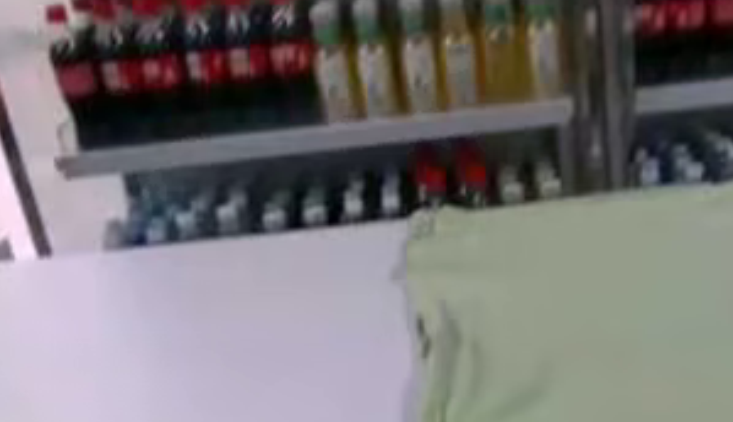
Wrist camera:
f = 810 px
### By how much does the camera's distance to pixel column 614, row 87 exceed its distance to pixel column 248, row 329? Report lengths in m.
approx. 0.80m

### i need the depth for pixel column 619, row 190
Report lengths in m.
approx. 1.34m

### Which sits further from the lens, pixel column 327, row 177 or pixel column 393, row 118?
pixel column 327, row 177

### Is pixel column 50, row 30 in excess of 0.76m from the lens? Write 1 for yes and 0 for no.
1

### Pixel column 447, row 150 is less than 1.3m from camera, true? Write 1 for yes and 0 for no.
0

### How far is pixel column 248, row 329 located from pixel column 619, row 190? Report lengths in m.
approx. 0.98m

